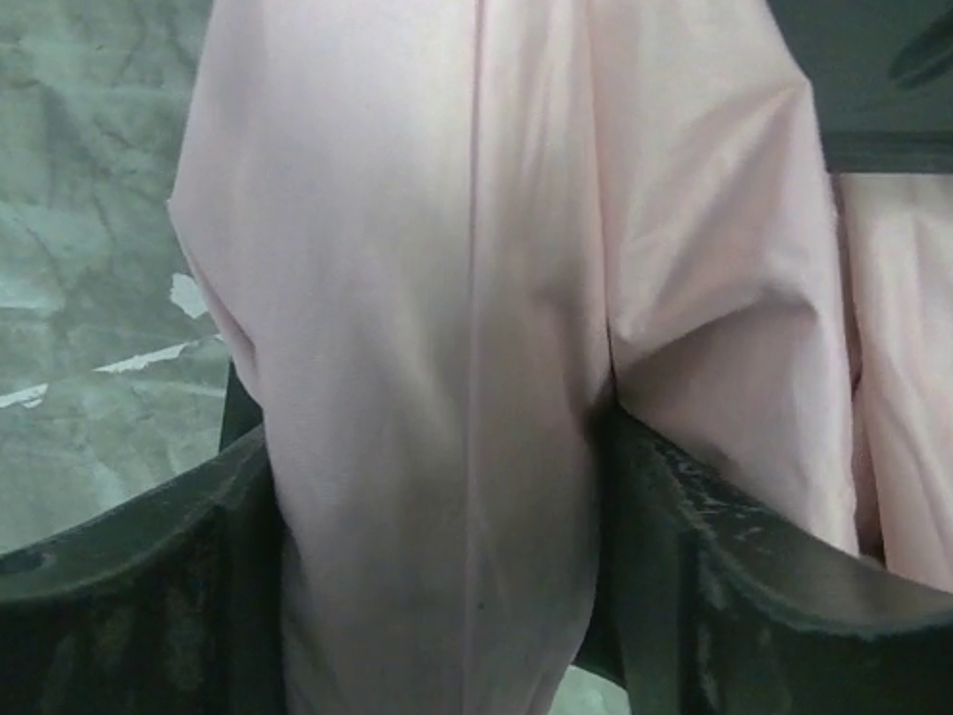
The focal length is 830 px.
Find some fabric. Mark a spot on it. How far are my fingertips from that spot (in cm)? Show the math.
Where the fingertips would meet: pixel (471, 419), depth: about 14.9 cm
Fabric: pixel (504, 212), depth: about 10.2 cm
Ahead = object depth - fingertip depth = 10.2 - 14.9 = -4.7 cm
Right of the fingertips: about 0.6 cm
Down from the fingertips: about -3.1 cm
Total distance = sqrt(ahead^2 + right^2 + down^2) = sqrt((-4.7)^2 + 0.6^2 + (-3.1)^2) = 5.7 cm
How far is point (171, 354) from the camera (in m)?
0.156
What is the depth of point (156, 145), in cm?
14.7
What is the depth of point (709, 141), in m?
0.099
